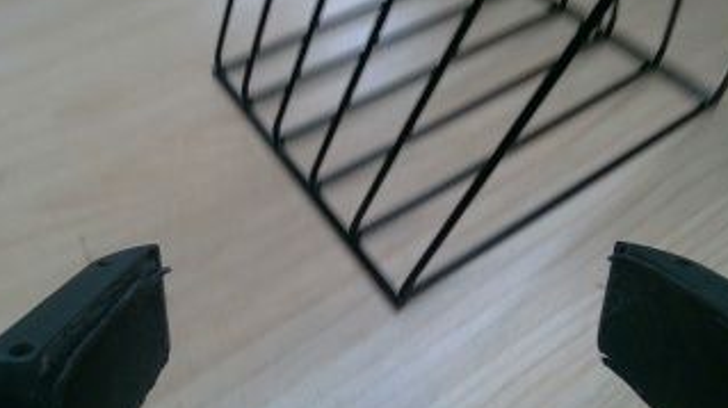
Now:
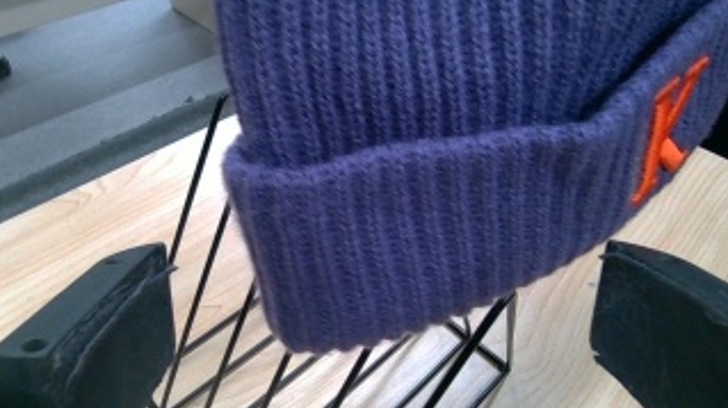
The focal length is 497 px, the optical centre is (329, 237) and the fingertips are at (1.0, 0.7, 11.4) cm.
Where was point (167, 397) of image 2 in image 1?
[247, 87]
